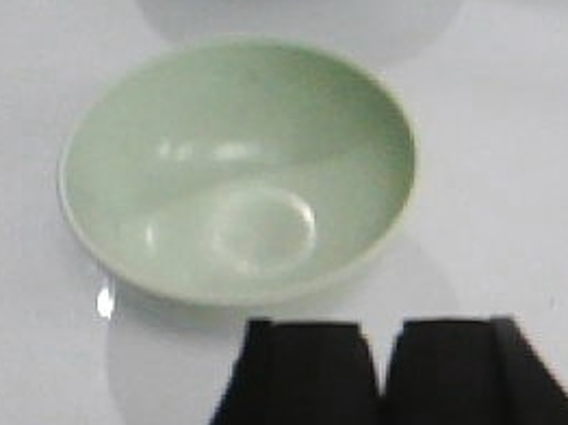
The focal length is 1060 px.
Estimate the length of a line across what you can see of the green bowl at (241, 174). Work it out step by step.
Physical span ≈ 13.4 cm
Opposite edges: (59, 173), (412, 173)
Span in pixels = 412 − 59 = 353 px
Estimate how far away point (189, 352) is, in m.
0.407
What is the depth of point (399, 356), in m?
0.109
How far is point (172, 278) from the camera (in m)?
0.430
